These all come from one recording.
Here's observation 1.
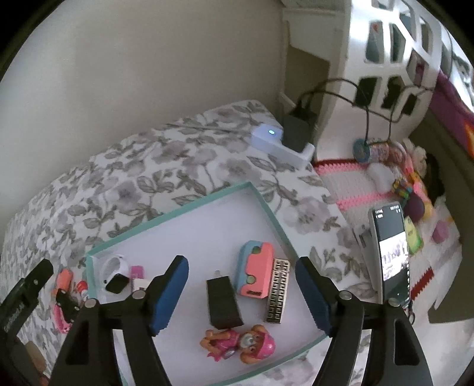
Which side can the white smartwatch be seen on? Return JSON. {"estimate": "left"}
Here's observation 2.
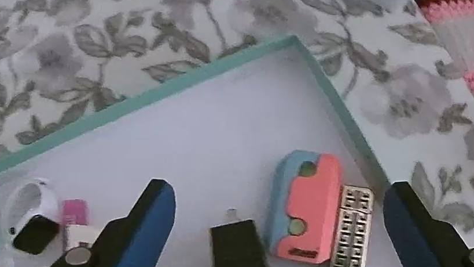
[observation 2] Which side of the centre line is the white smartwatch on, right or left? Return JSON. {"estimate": "left"}
